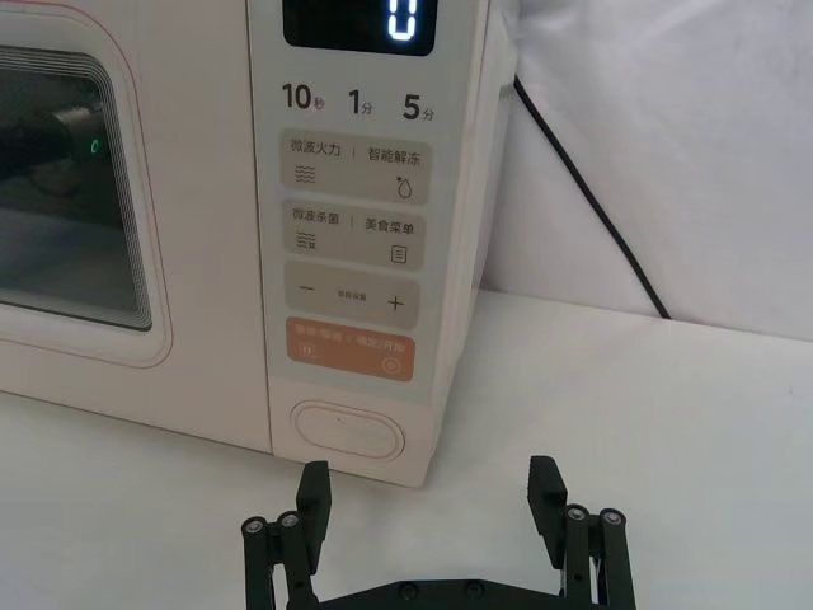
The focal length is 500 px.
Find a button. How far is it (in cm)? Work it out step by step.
Location: (328, 426)
Edges: (291, 417), (402, 442)
Apparent span = sqrt((402 - 291)^2 + (442 - 417)^2) = 114 px
Physical span ≈ 5.5 cm
Depth = focal length * physical span / apparent span = 500 * 5.5 / 114 = 24.1 cm
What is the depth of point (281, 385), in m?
0.232
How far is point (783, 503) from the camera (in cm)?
27.0
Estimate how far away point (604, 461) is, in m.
0.292
